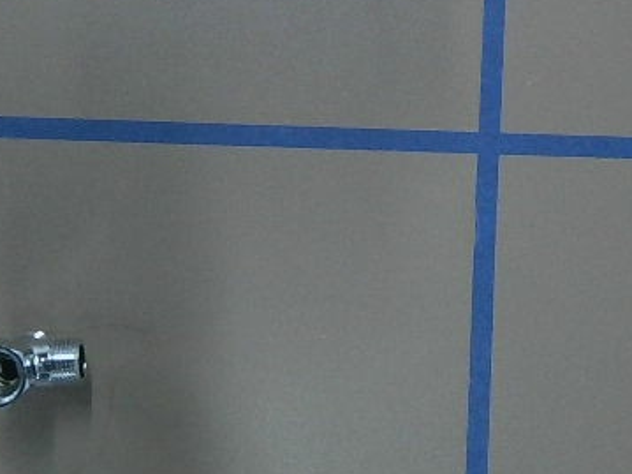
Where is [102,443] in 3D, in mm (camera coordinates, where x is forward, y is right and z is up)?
(371, -99, -95)

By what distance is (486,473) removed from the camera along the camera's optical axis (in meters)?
0.383

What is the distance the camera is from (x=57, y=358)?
333 millimetres

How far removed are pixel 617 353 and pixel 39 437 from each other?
10.62 inches

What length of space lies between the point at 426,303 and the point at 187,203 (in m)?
0.120

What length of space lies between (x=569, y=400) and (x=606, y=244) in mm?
74

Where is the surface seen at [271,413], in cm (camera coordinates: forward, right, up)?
(37.6, -2.1, -8.1)

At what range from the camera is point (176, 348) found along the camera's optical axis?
37.3cm

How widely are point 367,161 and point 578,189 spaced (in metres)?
0.098

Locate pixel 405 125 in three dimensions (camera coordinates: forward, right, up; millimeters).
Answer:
(379, 41, 51)

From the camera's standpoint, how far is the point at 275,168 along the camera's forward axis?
0.375 m

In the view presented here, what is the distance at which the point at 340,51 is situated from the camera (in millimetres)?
376

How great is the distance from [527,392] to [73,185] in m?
0.230

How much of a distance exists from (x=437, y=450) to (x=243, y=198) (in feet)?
0.481

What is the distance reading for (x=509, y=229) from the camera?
383 mm

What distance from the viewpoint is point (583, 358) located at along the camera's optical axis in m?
0.386

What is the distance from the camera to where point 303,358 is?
37.7 centimetres

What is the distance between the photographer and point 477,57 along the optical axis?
381 mm
